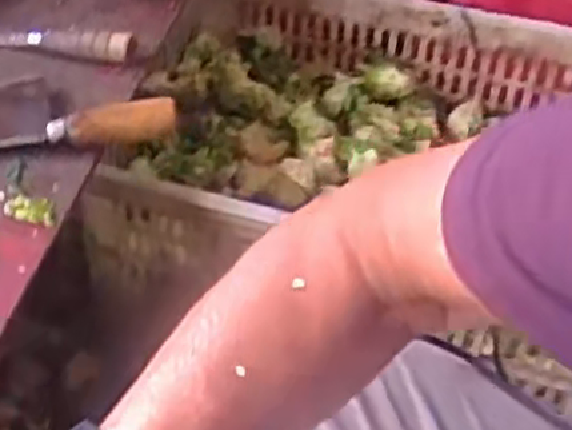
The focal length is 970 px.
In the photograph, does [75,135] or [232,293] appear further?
[75,135]

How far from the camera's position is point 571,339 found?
0.370m

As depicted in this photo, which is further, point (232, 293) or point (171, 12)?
point (171, 12)

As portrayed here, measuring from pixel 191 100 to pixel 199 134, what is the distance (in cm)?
3.8

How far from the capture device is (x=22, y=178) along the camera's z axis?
0.732 metres

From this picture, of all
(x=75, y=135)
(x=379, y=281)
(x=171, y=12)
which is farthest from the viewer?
(x=171, y=12)

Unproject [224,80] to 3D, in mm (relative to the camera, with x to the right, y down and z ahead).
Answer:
(-64, -141, 1022)

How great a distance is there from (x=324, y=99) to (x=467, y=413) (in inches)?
19.65

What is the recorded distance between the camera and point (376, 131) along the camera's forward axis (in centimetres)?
100.4

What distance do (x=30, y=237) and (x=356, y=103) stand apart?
433 mm

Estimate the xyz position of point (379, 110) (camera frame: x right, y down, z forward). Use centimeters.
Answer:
(9.5, -10.9, 102.6)

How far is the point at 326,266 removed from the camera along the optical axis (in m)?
0.422

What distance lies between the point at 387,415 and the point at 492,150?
23.8cm

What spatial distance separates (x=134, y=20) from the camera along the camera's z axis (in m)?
0.851

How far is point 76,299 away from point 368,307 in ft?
2.541

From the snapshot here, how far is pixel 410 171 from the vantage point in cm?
43.6

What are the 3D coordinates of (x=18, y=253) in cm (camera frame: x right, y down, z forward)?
(-19.2, 2.8, 68.4)

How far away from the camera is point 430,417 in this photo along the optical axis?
55.8 centimetres

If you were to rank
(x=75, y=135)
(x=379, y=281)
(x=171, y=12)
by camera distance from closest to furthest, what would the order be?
(x=379, y=281), (x=75, y=135), (x=171, y=12)

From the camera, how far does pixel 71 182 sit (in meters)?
0.739

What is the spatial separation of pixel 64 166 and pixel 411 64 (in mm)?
468

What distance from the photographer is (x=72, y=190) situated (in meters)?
0.738

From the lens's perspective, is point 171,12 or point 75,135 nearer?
point 75,135
